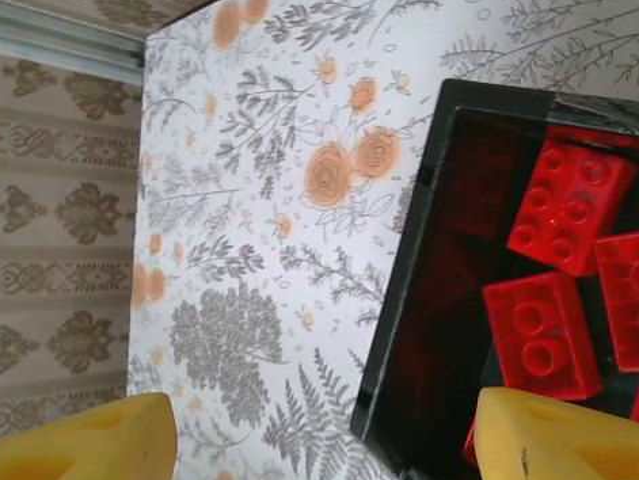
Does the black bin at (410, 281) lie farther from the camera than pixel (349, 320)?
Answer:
no
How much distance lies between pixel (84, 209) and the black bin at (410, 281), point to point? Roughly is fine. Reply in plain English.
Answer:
Around 0.49 m, point to point.
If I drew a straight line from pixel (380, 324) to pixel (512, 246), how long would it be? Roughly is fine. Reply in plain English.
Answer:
It comes to 0.07 m.
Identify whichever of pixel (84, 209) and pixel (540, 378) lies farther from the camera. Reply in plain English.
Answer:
The farther one is pixel (84, 209).
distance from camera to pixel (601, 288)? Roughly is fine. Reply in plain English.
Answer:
It's 0.21 m away.
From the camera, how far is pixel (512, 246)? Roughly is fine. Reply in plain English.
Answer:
Pixel (512, 246) sits about 0.22 m away.
